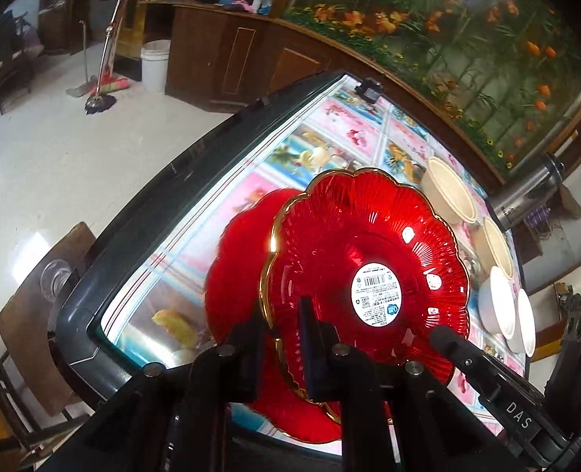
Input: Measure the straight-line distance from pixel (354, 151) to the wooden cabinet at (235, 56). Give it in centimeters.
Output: 118.6
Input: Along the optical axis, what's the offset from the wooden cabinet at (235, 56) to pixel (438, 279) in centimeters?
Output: -86.9
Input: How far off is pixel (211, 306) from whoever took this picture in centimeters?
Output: 11.7
